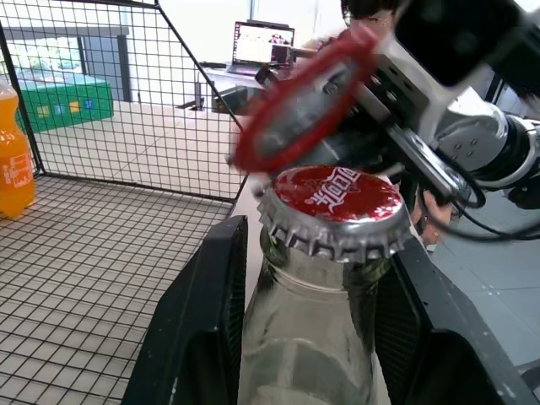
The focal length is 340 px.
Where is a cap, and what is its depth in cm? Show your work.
Location: (338, 214)
Edge pixels: (261, 196), (409, 230)
Span in pixels = √((409 − 261)² + (230 − 196)²) = 152 px
Real span ≈ 3.3 cm
Distance from the camera = focal length × real span / span in pixels = 340 × 3.3 / 152 = 7.4 cm
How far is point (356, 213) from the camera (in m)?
0.070
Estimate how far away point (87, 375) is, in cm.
20.4
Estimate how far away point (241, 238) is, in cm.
8.8
